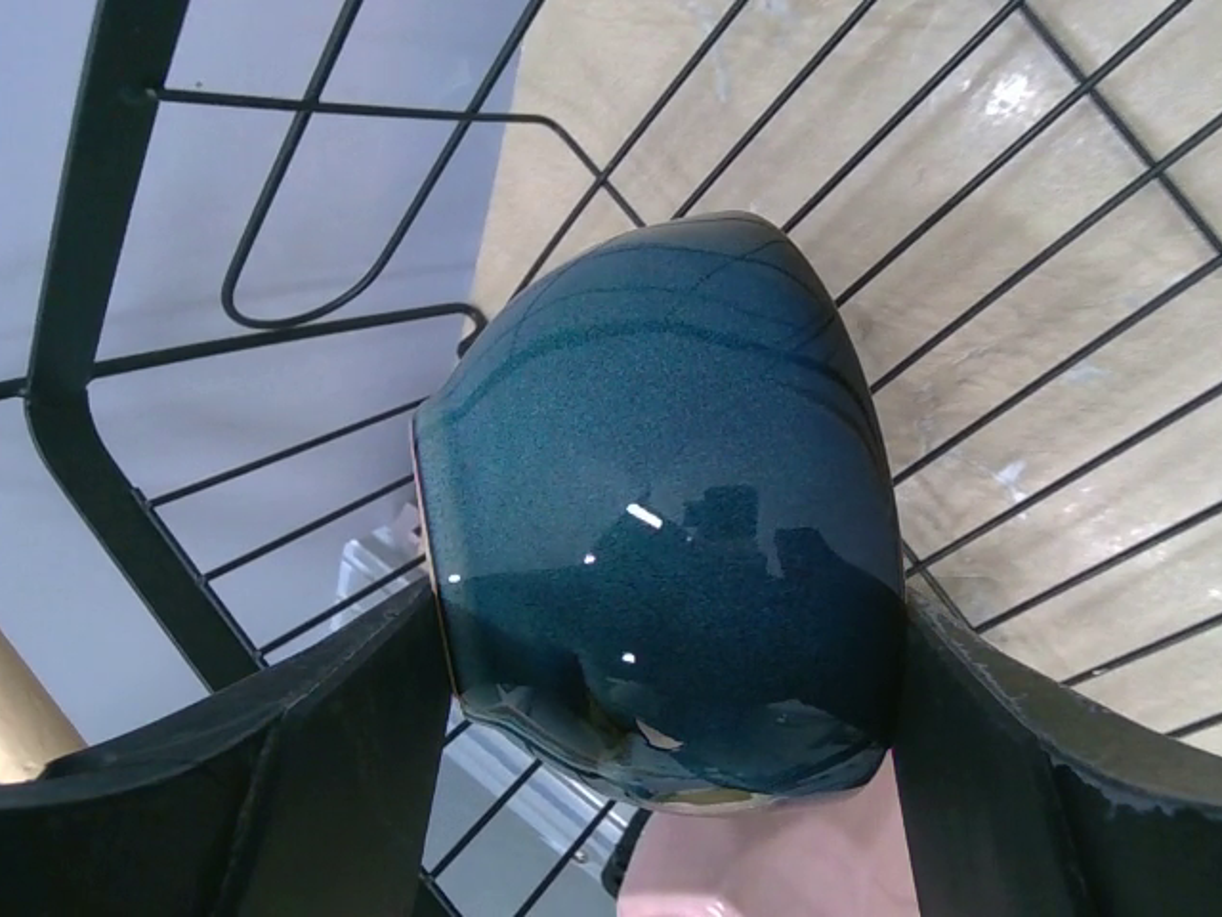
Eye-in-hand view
How wide is the glossy dark teal bowl, for grasping purposes in mm? Reply in plain English.
Something like 70mm.
Depth estimate for the glossy dark teal bowl, please. In mm, please. Reply in plain English.
115mm.
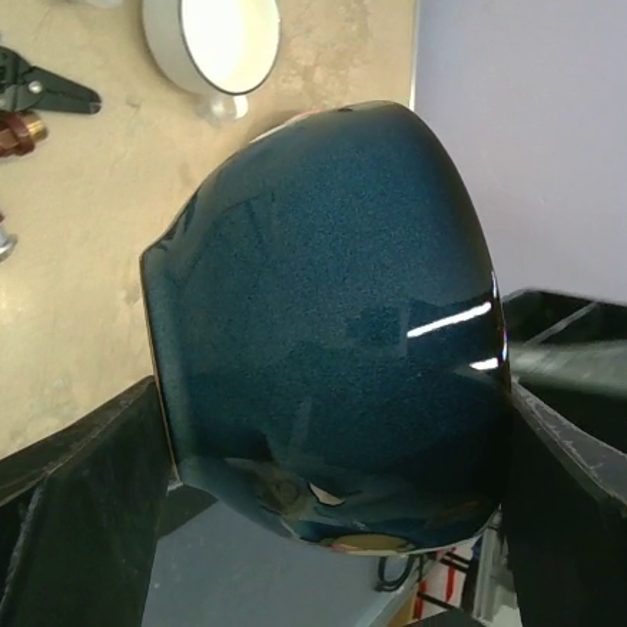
Depth estimate for the pliers, please. In mm, please. Reply in plain English.
389mm.
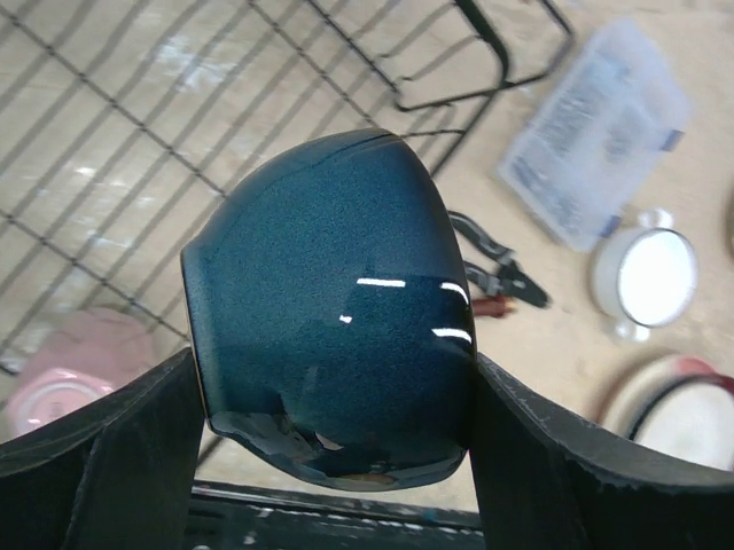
Depth estimate for the glossy dark teal bowl, please. In mm, please. Reply in plain English.
117mm.
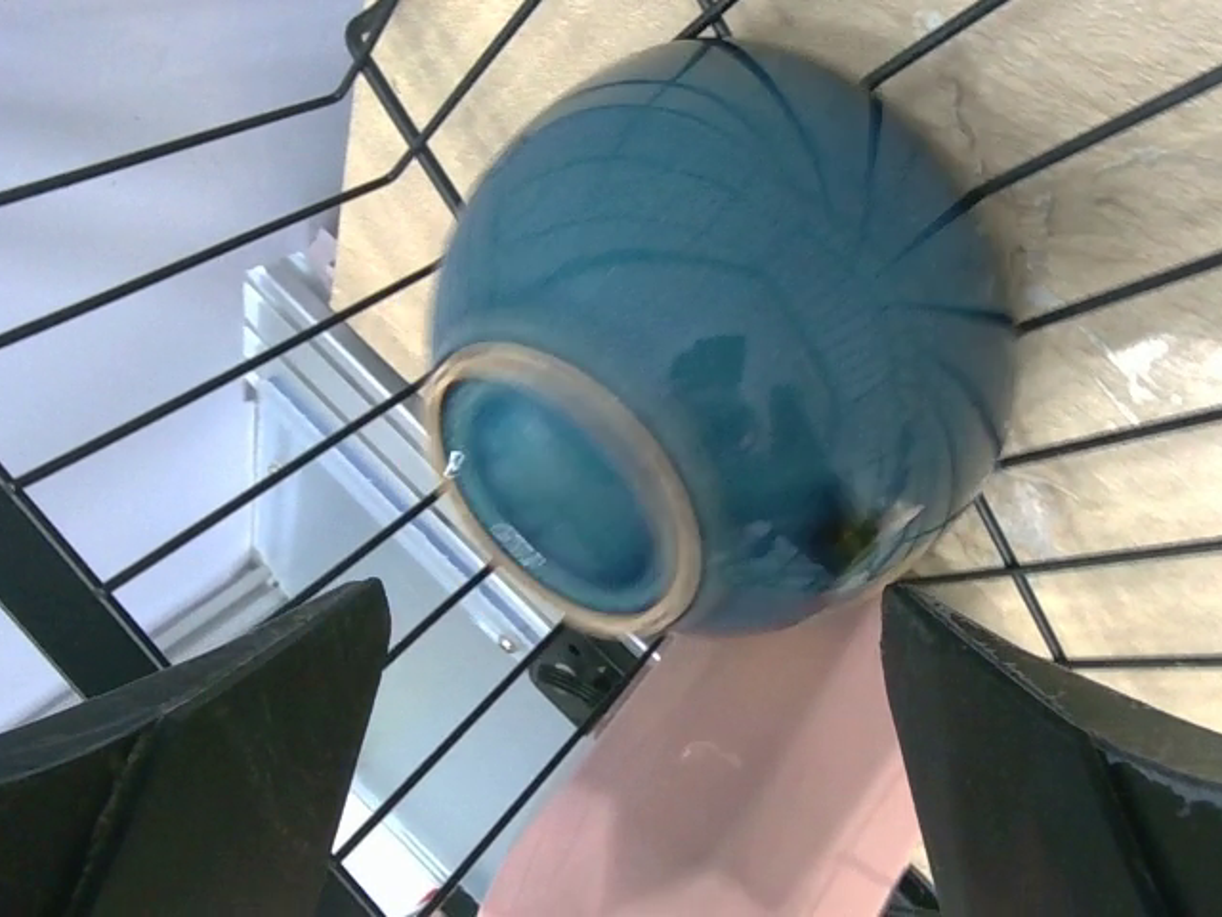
Depth estimate for the glossy dark teal bowl, please. In mm, please. Reply in plain English.
128mm.
